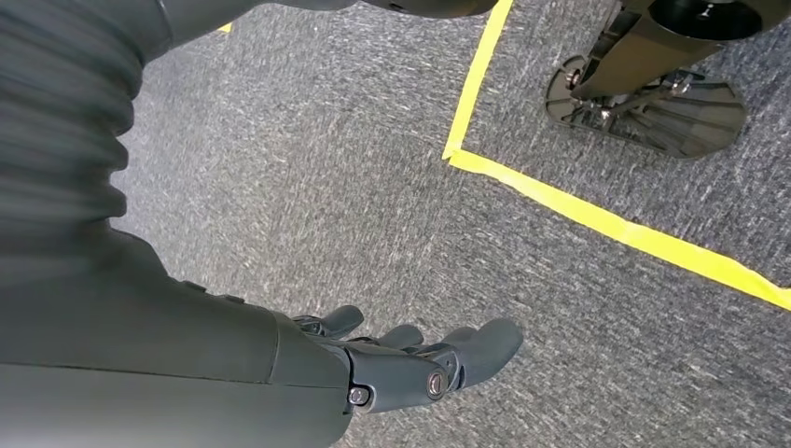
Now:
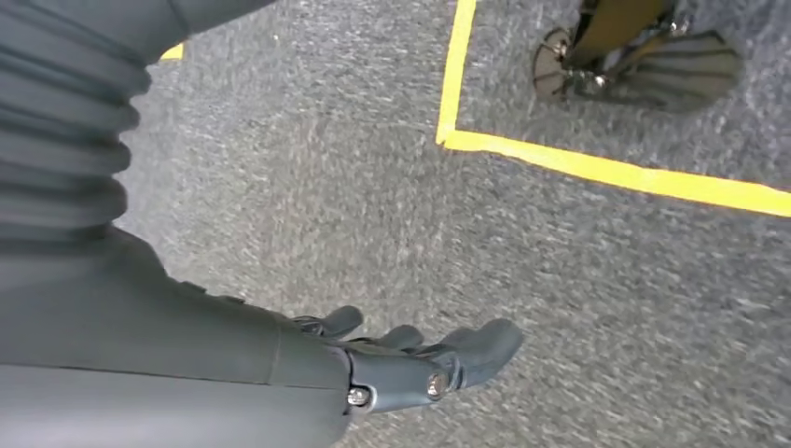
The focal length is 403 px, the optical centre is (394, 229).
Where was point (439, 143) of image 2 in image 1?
[445, 159]
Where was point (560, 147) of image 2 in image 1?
[553, 185]
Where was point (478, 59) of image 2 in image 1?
[493, 85]
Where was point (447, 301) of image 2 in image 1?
[425, 309]
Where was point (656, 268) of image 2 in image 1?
[620, 319]
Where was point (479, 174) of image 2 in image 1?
[476, 195]
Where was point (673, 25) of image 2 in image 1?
[674, 85]
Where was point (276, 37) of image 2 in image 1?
[316, 29]
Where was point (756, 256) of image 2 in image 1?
[716, 327]
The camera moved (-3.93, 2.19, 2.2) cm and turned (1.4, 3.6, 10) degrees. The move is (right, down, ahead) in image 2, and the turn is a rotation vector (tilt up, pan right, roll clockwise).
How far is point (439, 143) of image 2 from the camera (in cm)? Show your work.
Match in image 1: (445, 159)
Lens distortion: small
Corrected for the turn = (445, 159) rotated by (-1.4, -3.6, -10) degrees = (407, 164)
Disparity in x = 407 - 439 = -32 px
Pixels from centre = 407 - 394 = 13 px
Depth = (focal length * move right - pixels from centre * move ahead) / disparity = (403 * (-3.93) - 13 * 2.2) / (-32) = (-1583.79 - 28.6) / (-32) = -1612.39 / (-32) = 50.4 cm
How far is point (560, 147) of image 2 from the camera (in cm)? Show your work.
Match in image 1: (553, 185)
Lens distortion: small
Corrected for the turn = (553, 185) rotated by (-1.4, -3.6, -10) degrees = (515, 172)
Disparity in x = 515 - 560 = -45 px
Pixels from centre = 515 - 394 = 121 px
Depth = (focal length * move right - pixels from centre * move ahead) / disparity = (403 * (-3.93) - 121 * 2.2) / (-45) = (-1583.79 - 266.2) / (-45) = -1849.99 / (-45) = 41.1 cm
